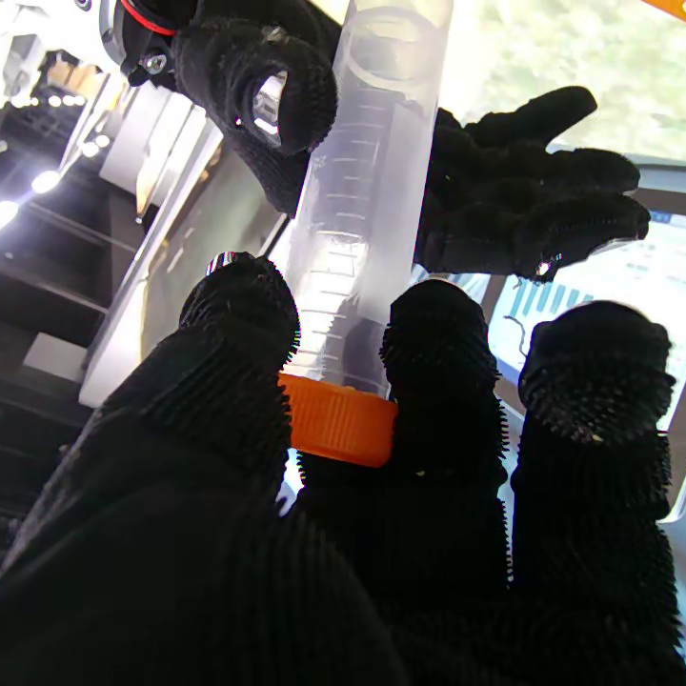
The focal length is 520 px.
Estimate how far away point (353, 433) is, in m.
0.109
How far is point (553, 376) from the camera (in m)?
0.080
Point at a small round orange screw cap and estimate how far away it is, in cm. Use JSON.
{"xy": [335, 419], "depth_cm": 10.9}
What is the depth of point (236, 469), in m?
0.071
